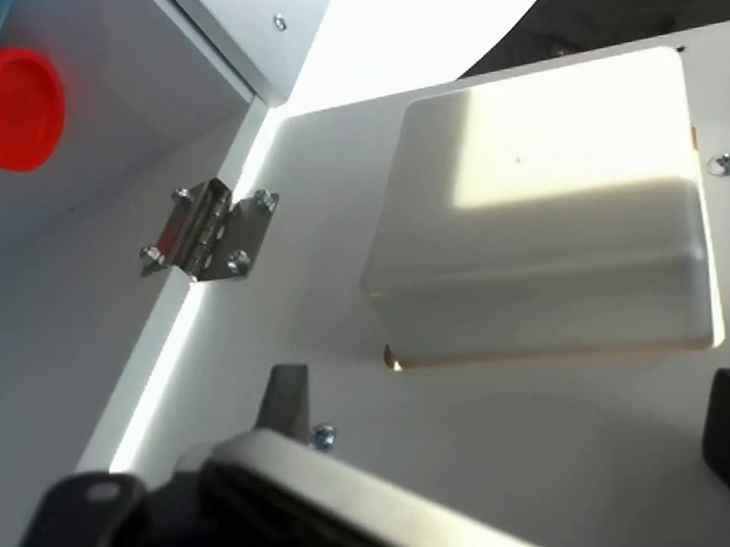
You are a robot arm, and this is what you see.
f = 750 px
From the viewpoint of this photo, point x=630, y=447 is 6.4 in away.
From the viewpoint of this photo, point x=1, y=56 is 11.9 in away.
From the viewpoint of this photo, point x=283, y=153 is 12.4 in away.
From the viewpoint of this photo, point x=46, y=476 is 8.9 in away.
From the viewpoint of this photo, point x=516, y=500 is 6.5 in away.
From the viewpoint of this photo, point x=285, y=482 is 3.9 in away.
